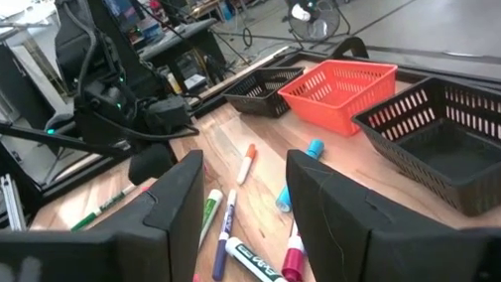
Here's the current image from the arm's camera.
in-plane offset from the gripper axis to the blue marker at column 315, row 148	Right 12.4 centimetres, down 15.1 centimetres.
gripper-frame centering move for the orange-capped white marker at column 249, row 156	Right 4.2 centimetres, down 19.4 centimetres.
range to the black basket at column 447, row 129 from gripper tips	35.7 centimetres.
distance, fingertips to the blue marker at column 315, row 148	34.7 centimetres.
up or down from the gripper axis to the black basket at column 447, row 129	Down.
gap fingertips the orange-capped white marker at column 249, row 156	39.5 centimetres.
